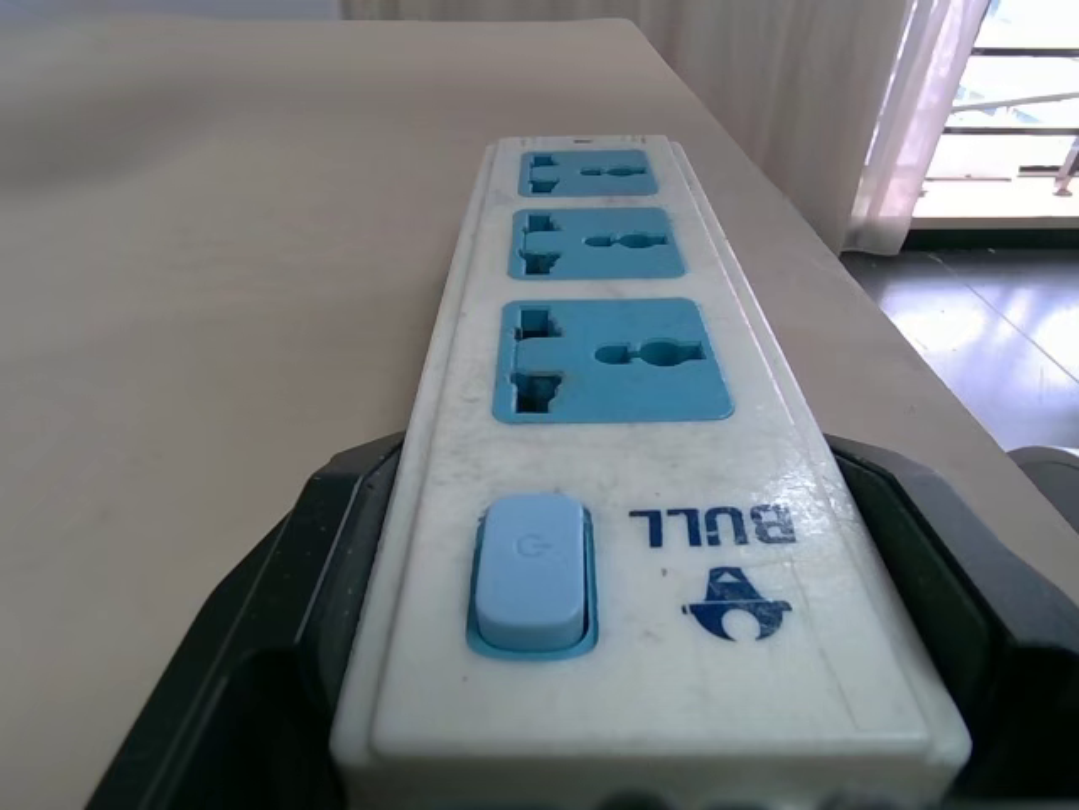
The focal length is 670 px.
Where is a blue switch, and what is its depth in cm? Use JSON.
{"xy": [535, 574], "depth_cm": 6.6}
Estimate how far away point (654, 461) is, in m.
0.083
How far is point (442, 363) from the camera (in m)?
0.103
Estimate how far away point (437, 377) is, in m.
0.100
